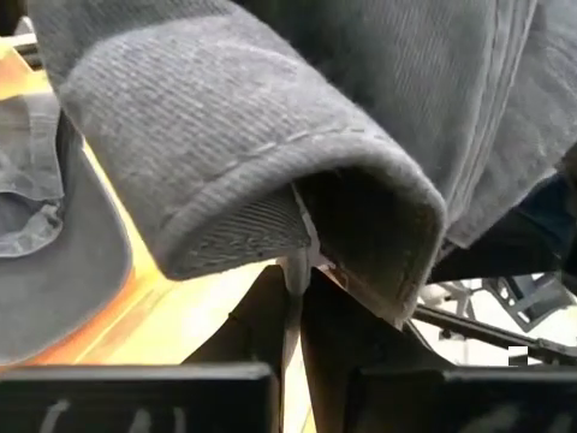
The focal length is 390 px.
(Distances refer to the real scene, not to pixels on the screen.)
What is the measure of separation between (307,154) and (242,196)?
13 millimetres

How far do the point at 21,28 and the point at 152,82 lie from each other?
0.460 meters

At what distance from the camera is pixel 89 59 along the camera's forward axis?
0.247 ft

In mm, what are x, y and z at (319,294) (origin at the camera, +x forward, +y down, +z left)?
(87, 17, -7)

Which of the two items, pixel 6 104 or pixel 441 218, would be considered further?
pixel 6 104

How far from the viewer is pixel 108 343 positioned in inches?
13.39

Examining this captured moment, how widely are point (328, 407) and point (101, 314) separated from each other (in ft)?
0.962

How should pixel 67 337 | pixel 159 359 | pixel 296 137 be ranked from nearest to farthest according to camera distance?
pixel 296 137
pixel 67 337
pixel 159 359

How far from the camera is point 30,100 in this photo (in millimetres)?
318

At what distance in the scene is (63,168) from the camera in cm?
31.5

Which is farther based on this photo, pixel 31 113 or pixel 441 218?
pixel 31 113

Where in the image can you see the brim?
[271,197]

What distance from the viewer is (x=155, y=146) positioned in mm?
68

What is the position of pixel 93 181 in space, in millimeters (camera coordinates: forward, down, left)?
(330, -31, 172)

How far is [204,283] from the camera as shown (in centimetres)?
44.5

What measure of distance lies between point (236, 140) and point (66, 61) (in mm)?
42

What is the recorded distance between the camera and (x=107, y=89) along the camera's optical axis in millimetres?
73

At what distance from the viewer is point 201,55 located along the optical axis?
7.4cm
